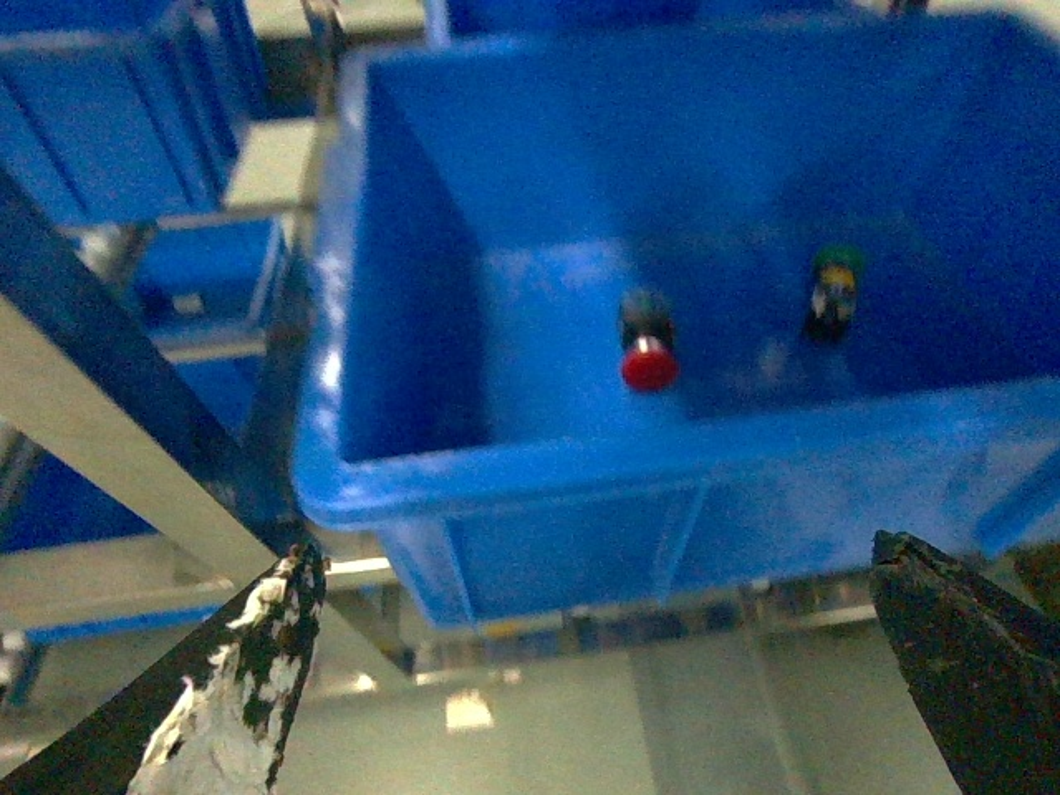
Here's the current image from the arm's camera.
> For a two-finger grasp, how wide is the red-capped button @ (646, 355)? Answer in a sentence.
It's about 0.04 meters across.
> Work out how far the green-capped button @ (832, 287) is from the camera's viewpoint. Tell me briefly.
About 0.48 meters from the camera.
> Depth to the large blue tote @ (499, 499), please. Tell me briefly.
Maybe 0.23 meters.
